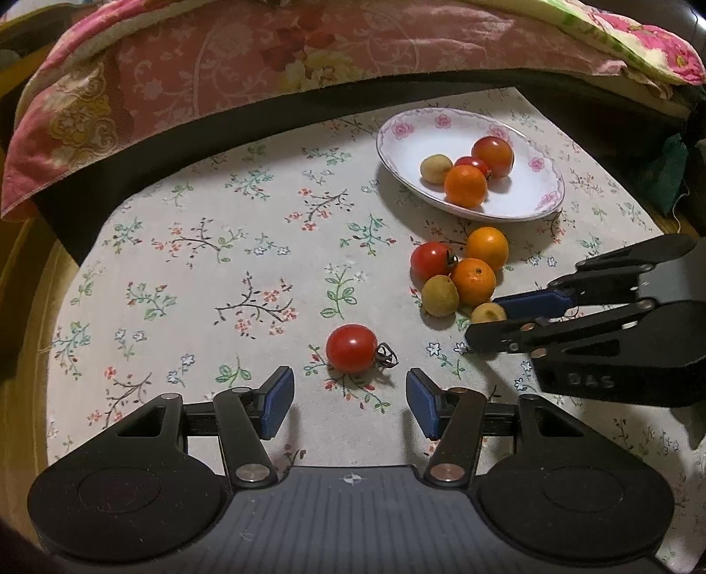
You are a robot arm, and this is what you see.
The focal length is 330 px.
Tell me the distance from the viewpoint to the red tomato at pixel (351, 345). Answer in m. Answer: 0.176 meters
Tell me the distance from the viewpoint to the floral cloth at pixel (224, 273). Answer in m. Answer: 0.228 meters
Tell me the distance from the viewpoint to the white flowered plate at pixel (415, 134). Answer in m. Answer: 0.310 meters
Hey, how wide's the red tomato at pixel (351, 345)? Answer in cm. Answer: 2.7 centimeters
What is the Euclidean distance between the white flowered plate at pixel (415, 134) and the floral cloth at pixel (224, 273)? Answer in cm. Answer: 23.6 centimeters
